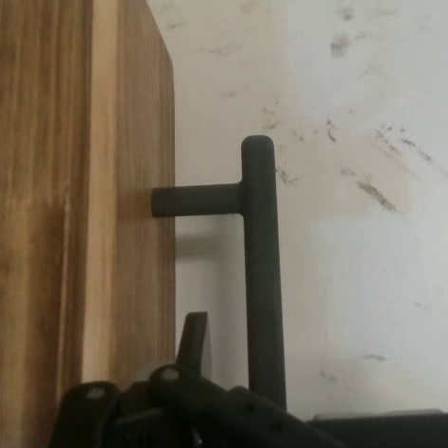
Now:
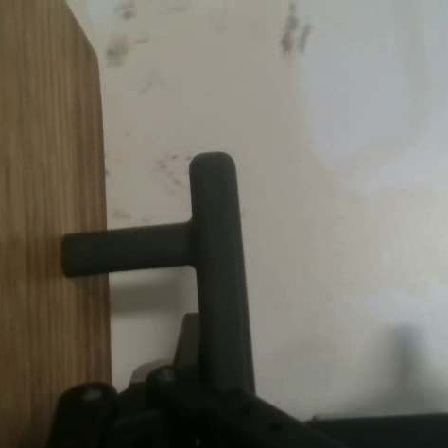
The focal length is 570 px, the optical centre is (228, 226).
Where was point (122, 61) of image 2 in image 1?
[346, 52]
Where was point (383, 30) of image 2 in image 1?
out of view
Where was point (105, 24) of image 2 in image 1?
[332, 21]
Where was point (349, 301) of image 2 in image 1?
out of view
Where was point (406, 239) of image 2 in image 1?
out of view
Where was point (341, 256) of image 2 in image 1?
out of view
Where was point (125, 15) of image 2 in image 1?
[348, 15]
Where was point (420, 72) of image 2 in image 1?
out of view
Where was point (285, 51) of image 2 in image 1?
out of view
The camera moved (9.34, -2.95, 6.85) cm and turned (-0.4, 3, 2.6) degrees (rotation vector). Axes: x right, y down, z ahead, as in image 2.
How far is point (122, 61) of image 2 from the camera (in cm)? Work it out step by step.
Match in image 1: (346, 52)
Lens distortion: small
Without the rotation = (346, 52) rotated by (0.4, -3, -2.6) degrees = (307, 45)
Shift in x = 307 - 122 = 185 px
Pixels from centre = 307 - 228 = 79 px
Depth = (focal length × move right - pixels from centre × move ahead) / shift = (570 × 9.34 - 79 × 6.85) / 185 = (5323.8 - 541.15) / 185 = 4782.65 / 185 = 25.9 cm
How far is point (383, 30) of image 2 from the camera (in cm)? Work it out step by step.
Match in image 1: out of view, so can't triangulate
Depth by eye ≈ 25.6 cm
